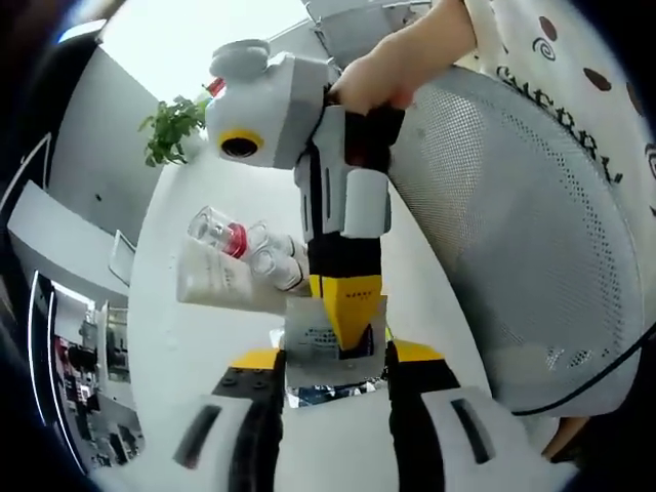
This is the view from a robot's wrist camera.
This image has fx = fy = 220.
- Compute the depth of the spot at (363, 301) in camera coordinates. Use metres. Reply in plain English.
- Seen from the camera, the spot at (363, 301) lies at a depth of 0.107 metres.
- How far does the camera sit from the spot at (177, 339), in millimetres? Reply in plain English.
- The estimated depth of the spot at (177, 339) from the camera is 382 millimetres.
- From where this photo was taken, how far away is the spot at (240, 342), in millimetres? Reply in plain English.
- The depth of the spot at (240, 342) is 303 millimetres.
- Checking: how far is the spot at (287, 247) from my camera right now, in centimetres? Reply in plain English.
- From the viewpoint of this photo, the spot at (287, 247) is 21.2 centimetres away.
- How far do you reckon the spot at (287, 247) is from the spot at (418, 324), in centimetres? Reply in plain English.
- Between the spot at (287, 247) and the spot at (418, 324), the distance is 16.3 centimetres.
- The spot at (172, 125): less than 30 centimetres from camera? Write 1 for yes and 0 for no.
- 0
